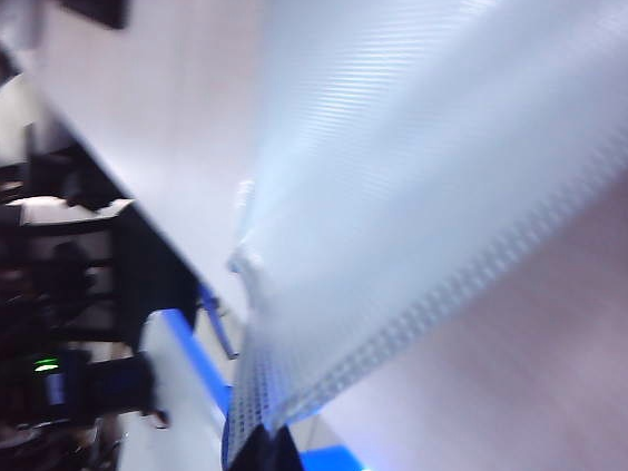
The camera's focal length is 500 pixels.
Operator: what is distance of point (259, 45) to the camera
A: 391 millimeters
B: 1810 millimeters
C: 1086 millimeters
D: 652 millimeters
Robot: A: 391 millimeters
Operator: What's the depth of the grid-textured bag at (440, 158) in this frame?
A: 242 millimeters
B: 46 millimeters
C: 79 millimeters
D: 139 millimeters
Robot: A: 242 millimeters
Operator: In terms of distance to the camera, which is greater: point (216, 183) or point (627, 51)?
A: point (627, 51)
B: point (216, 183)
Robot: B: point (216, 183)
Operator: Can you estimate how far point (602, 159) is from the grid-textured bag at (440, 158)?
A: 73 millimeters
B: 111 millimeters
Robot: A: 73 millimeters
